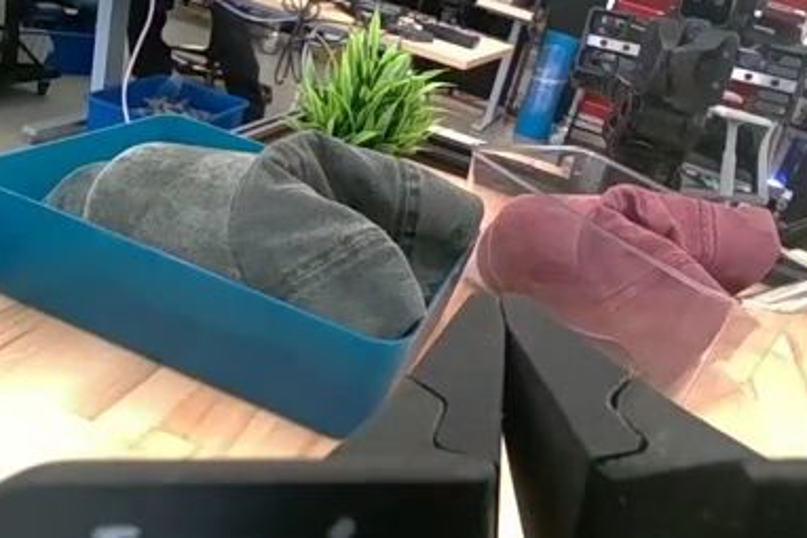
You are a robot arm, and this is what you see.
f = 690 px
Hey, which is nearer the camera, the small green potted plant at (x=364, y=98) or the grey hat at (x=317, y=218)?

grey hat

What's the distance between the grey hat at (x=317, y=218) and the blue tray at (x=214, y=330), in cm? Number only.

8

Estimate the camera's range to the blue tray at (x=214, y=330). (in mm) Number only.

341

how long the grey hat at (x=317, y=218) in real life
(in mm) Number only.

197

